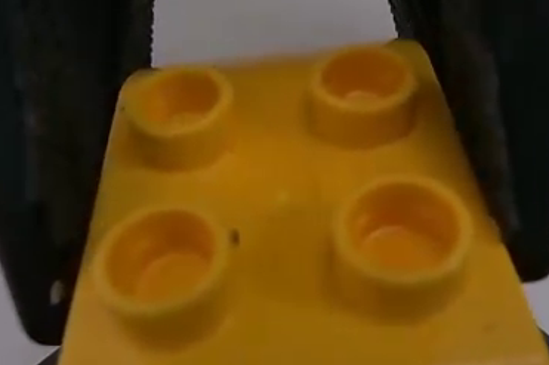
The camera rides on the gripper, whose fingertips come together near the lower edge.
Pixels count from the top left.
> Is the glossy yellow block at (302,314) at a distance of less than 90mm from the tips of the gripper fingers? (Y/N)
Y
